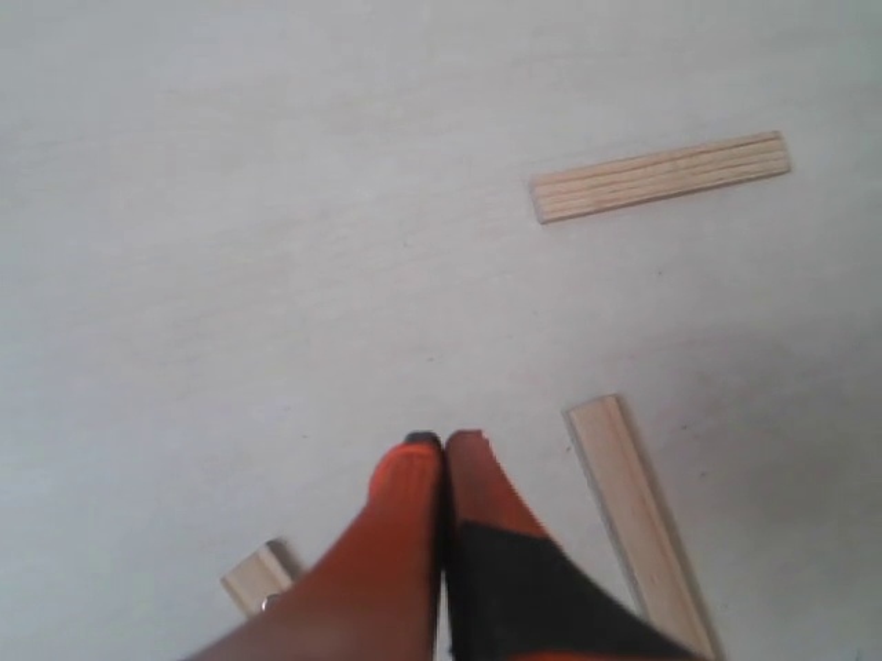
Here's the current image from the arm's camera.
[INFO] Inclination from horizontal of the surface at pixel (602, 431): 10°
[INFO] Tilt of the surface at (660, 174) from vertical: 87°
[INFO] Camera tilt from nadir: 13°
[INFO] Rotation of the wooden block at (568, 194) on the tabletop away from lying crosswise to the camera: 14°
